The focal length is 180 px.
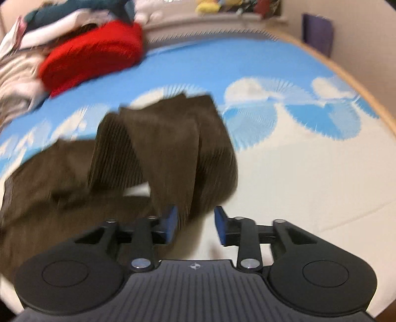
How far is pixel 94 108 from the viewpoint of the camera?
55.2 cm

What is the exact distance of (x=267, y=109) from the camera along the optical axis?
0.41 m

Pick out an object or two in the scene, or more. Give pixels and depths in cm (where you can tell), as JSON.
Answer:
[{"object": "red garment", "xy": [94, 54], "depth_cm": 63.1}, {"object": "pants", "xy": [161, 143]}]

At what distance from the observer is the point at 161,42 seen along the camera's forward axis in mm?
988

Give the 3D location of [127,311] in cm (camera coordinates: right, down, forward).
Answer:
(-1.8, 3.7, 3.5)

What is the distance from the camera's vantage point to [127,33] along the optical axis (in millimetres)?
684

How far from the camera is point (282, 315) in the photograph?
33mm

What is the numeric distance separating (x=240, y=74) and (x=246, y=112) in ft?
0.72

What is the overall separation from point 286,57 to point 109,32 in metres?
0.81

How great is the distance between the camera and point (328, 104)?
1.325ft

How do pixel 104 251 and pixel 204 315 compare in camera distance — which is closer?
pixel 204 315

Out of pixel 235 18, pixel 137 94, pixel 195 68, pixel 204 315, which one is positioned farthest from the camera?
pixel 235 18

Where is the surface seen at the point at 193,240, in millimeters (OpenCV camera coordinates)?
(-3, 90, 217)

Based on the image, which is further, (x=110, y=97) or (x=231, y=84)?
(x=110, y=97)

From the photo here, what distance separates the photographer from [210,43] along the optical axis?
83.1 cm

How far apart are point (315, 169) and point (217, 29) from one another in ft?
3.96

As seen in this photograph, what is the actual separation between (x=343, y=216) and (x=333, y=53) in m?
1.19

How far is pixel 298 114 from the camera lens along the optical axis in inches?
15.36
